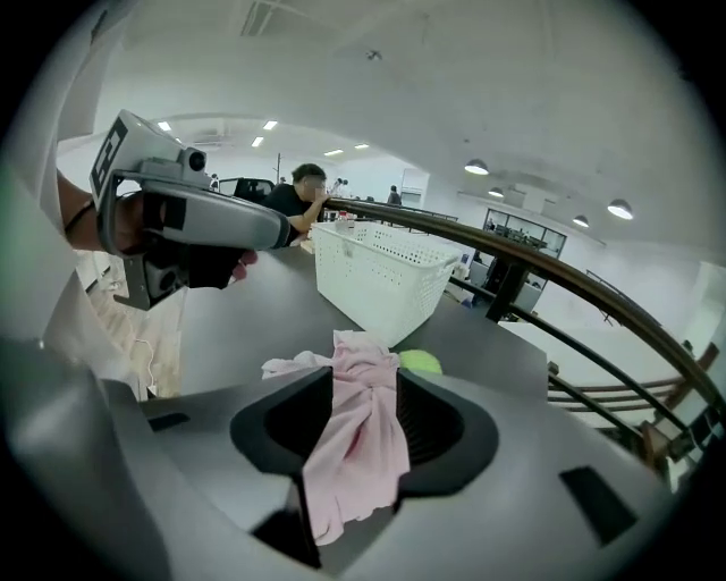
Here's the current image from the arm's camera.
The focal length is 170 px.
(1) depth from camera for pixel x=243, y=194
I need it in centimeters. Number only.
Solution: 108.2
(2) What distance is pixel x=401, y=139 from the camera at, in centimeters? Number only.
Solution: 290.4
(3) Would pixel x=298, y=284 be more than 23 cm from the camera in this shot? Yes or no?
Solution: Yes
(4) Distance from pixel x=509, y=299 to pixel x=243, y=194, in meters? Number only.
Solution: 1.782
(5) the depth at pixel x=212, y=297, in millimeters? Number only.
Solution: 421
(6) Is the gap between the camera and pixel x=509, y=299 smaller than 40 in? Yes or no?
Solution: Yes
